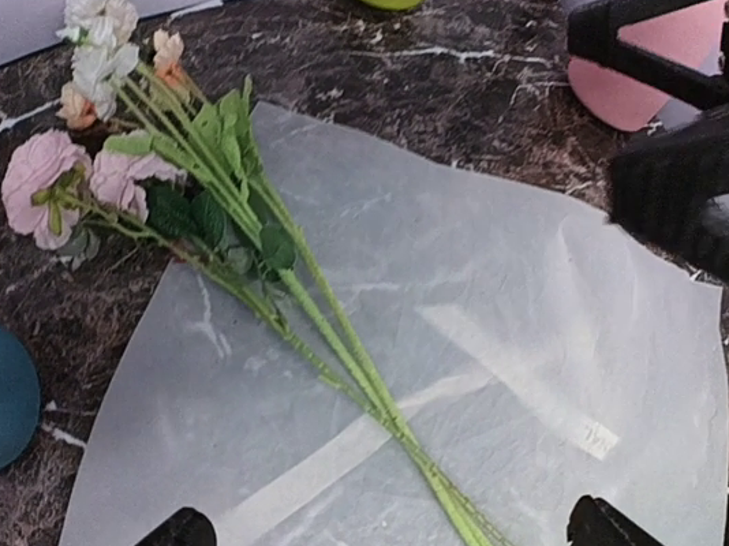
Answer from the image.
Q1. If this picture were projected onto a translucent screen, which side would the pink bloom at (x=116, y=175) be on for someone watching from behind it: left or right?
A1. right

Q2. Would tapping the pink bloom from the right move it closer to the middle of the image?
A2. no

